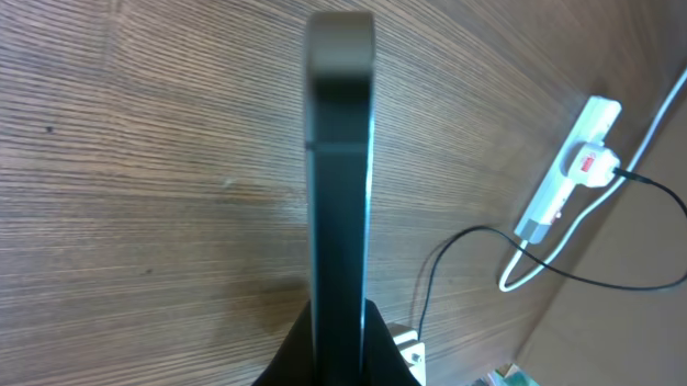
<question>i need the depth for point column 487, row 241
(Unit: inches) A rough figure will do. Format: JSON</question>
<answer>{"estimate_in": 18}</answer>
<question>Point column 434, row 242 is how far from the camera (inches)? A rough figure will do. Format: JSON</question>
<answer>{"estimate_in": 15}</answer>
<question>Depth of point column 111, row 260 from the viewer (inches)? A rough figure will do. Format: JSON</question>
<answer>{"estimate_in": 8}</answer>
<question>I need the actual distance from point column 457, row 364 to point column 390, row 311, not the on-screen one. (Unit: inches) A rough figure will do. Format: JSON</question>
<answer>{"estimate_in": 13}</answer>
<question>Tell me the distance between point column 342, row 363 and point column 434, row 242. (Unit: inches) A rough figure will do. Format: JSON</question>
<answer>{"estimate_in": 13}</answer>
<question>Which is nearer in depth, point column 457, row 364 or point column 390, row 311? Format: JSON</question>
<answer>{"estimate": "point column 390, row 311"}</answer>
